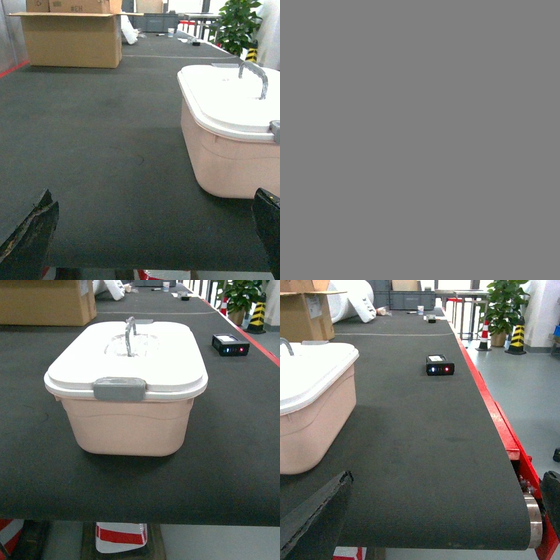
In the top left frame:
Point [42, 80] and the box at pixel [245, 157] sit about 92 centimetres from each other.
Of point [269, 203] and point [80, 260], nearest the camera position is point [269, 203].
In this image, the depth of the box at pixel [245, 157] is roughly 33 centimetres.
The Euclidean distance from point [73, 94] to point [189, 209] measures 64 centimetres.
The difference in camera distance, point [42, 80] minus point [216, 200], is 60 centimetres.
